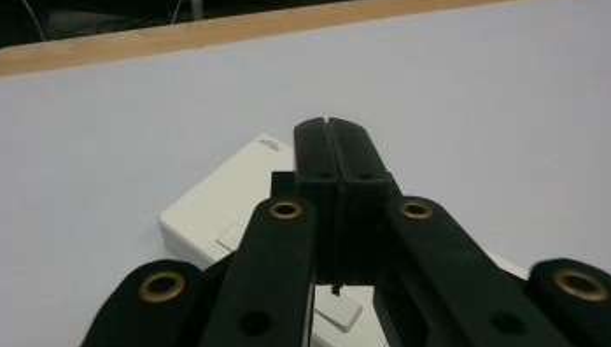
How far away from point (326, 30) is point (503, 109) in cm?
20.1

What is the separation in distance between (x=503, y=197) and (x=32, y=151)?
0.321m

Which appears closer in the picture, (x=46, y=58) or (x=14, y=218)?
(x=14, y=218)

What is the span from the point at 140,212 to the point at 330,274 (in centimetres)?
17.1

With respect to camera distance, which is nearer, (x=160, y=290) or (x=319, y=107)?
(x=160, y=290)

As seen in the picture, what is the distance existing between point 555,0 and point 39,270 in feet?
2.106

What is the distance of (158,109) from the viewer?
30.1 centimetres

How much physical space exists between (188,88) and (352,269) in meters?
0.277

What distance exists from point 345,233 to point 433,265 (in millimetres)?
27

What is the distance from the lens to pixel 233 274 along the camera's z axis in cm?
6.0

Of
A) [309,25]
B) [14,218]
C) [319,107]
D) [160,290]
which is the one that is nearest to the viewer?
[160,290]

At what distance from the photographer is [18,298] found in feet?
0.609

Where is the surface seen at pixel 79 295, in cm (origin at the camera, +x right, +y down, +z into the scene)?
(-11.3, 6.1, 18.8)

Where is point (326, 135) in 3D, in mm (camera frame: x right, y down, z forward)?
(6, -11, 106)

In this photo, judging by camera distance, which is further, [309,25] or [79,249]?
[309,25]

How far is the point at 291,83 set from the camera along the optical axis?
1.107 feet

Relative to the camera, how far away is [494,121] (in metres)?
0.309

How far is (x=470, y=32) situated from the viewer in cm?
42.8

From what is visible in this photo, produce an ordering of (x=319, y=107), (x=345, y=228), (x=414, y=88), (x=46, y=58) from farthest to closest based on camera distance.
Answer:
(x=46, y=58)
(x=414, y=88)
(x=319, y=107)
(x=345, y=228)

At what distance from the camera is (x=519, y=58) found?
38.9 centimetres

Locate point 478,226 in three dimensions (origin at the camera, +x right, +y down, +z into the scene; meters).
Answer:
(0.105, 0.032, 0.231)

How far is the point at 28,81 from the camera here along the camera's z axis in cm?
32.2

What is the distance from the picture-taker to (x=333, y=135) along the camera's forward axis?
0.106 m
